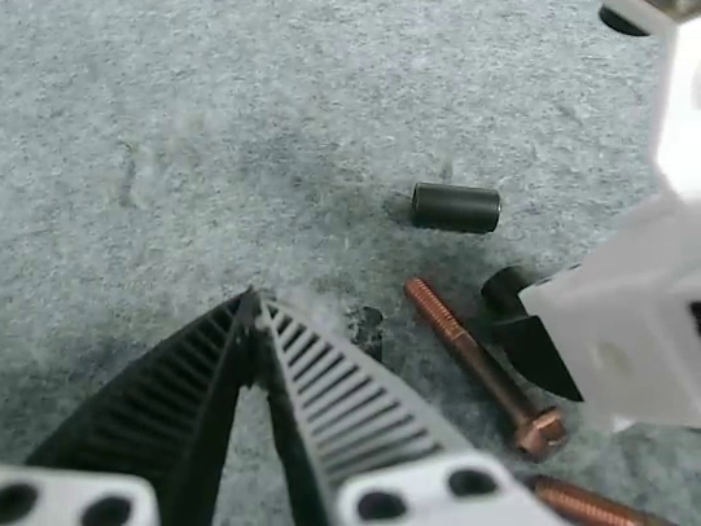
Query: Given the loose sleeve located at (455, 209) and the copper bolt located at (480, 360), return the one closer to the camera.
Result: It looks like the copper bolt is nearer.
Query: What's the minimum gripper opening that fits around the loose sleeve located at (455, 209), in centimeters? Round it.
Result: I'd say 2 centimeters.
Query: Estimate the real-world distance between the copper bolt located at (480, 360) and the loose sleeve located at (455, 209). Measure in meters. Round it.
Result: Just about 0.07 meters.
